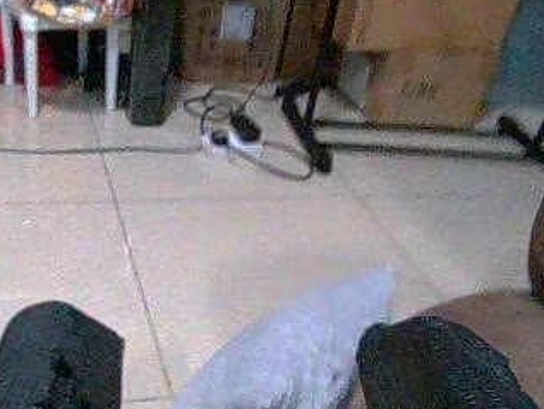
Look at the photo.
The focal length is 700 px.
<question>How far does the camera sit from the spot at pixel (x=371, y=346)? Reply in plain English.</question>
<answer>The depth is 12 centimetres.</answer>
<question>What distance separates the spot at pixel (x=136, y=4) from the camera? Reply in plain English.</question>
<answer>Estimated at 168 centimetres.</answer>
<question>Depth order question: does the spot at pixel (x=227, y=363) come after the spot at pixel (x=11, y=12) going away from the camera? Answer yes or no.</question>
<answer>no</answer>
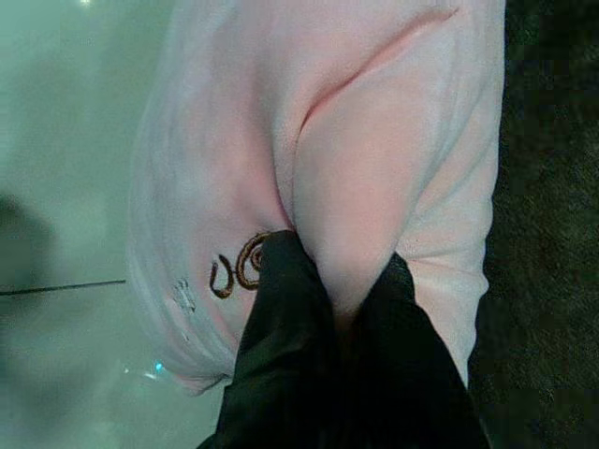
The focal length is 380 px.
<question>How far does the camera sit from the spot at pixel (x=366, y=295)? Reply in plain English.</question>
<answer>The depth is 7 centimetres.</answer>
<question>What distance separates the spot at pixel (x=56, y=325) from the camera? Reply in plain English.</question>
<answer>Estimated at 39 centimetres.</answer>
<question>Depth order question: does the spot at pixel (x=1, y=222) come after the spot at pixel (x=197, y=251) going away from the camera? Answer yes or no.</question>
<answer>yes</answer>
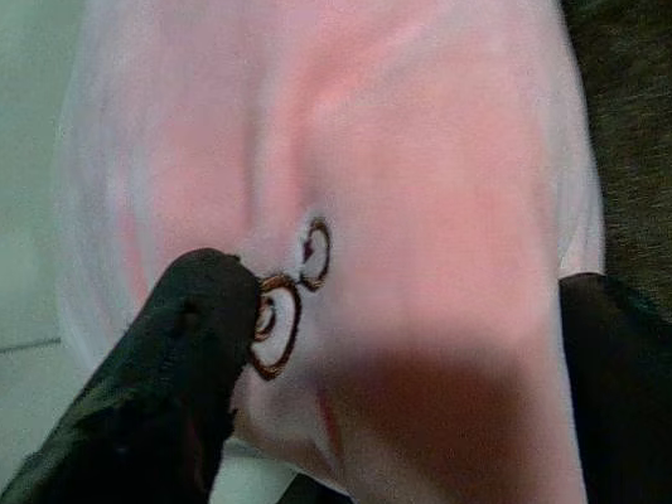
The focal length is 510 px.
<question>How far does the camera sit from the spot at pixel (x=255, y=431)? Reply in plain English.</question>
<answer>The depth is 10 centimetres.</answer>
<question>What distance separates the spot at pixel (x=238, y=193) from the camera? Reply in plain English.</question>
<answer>Estimated at 11 centimetres.</answer>
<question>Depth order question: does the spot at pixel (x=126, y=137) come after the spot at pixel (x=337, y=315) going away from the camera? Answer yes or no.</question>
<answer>yes</answer>
